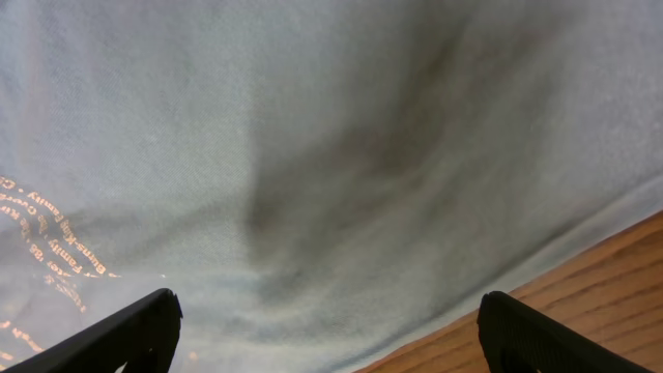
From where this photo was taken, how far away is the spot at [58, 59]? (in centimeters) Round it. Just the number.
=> 13
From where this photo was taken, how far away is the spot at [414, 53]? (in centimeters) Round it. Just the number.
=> 11
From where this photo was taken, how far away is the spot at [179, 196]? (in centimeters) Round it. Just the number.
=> 15
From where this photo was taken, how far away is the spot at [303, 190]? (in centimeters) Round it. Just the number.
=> 14
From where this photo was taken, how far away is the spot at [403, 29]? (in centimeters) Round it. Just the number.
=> 11
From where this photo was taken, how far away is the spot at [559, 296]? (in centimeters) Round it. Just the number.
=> 15
